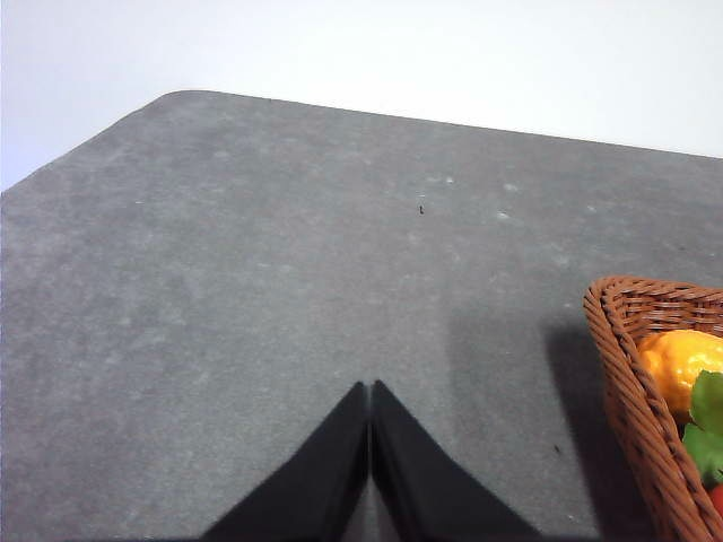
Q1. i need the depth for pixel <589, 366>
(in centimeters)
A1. Estimated at 32.5 centimeters.

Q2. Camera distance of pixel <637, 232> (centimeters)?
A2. I'd say 49.4 centimeters.

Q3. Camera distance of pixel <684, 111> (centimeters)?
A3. The depth is 69.2 centimeters.

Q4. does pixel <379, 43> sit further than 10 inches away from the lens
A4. yep

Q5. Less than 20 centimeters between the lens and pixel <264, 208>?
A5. nope

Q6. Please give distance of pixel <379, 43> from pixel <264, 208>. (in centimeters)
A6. roughly 33.9 centimeters

